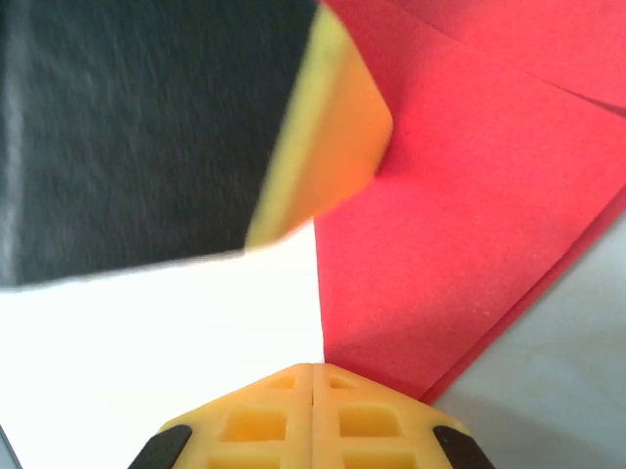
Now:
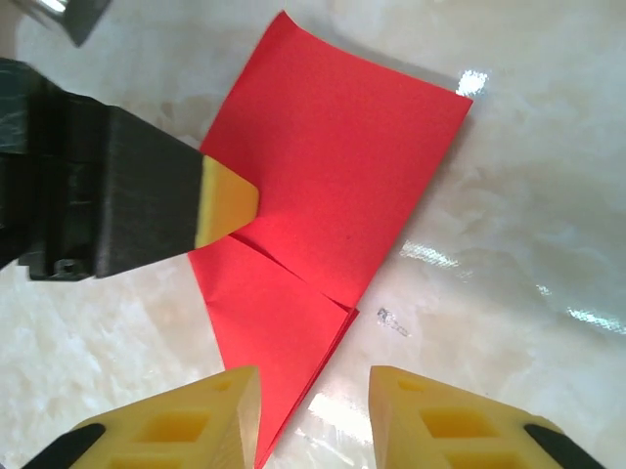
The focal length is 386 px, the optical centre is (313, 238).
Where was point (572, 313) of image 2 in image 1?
out of view
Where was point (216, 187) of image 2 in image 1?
moved
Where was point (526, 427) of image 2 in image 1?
on the gripper
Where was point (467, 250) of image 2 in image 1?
out of view
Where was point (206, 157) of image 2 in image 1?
moved
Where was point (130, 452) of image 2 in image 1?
on the gripper
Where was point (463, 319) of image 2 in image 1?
out of view
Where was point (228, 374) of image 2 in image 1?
on the gripper
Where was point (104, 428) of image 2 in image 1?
on the gripper
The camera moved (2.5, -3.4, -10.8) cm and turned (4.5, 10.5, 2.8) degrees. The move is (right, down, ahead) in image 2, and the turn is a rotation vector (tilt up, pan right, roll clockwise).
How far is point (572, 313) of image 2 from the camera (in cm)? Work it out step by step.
Match in image 1: out of view, so can't triangulate
Depth by eye ≈ 14.2 cm
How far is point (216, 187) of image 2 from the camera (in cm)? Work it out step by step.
Match in image 1: it moved, so can't triangulate
Depth by eye ≈ 14.1 cm
